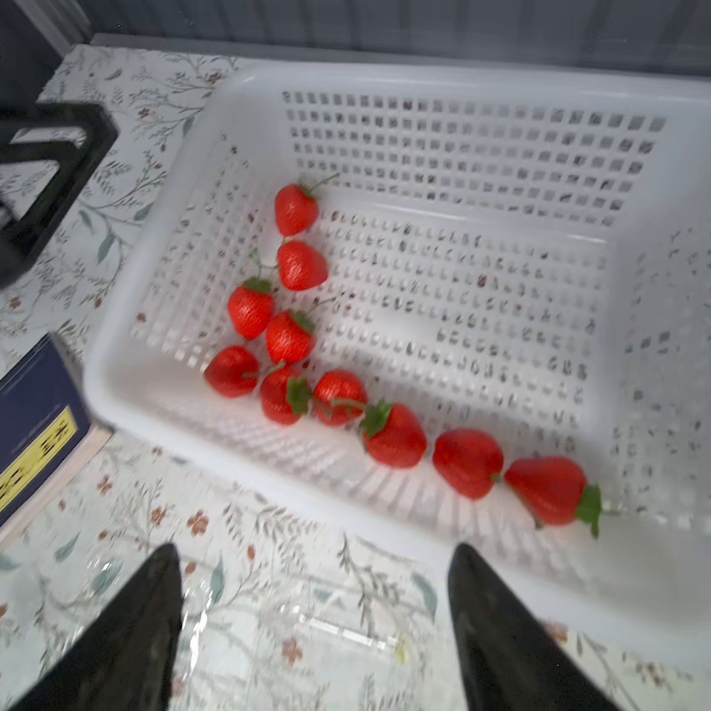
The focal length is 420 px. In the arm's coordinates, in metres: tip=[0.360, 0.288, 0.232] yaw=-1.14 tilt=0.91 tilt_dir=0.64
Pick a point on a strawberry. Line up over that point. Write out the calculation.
Strawberry: at (468, 456)
Where the gripper would land: (382, 549)
Offset right in the image ≈ 0.048 m
Offset up in the image ≈ 0.046 m
Image right, in the arm's axes = (cos(yaw), sin(yaw)) = (cos(-1.14), sin(-1.14)) = (0.418, -0.909)
Image up, in the arm's axes = (-sin(yaw), cos(yaw)) = (0.909, 0.418)
Move = offset right × image right + offset up × image up = 0.048 × (0.418, -0.909) + 0.046 × (0.909, 0.418) = (0.062, -0.024) m
New position = tip + move = (0.360, 0.288) + (0.062, -0.024) = (0.422, 0.264) m
Distance to move = √(0.062² + (-0.024)²) = 0.066 m
Lined up before moving (within 0.02 m)? 0.066 ≥ 0.02, so no
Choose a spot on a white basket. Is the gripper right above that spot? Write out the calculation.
White basket: at (556, 232)
Where the gripper would land: (382, 549)
Offset right in the image ≈ 0.132 m
Offset up in the image ≈ 0.201 m
Image right, in the arm's axes = (cos(yaw), sin(yaw)) = (cos(-1.14), sin(-1.14)) = (0.418, -0.909)
Image up, in the arm's axes = (-sin(yaw), cos(yaw)) = (0.909, 0.418)
Move = offset right × image right + offset up × image up = 0.132 × (0.418, -0.909) + 0.201 × (0.909, 0.418) = (0.238, -0.036) m
New position = tip + move = (0.360, 0.288) + (0.238, -0.036) = (0.598, 0.252) m
Distance to move = √(0.238² + (-0.036)²) = 0.241 m
Lined up (within 0.02 m)? 0.241 ≥ 0.02, so no
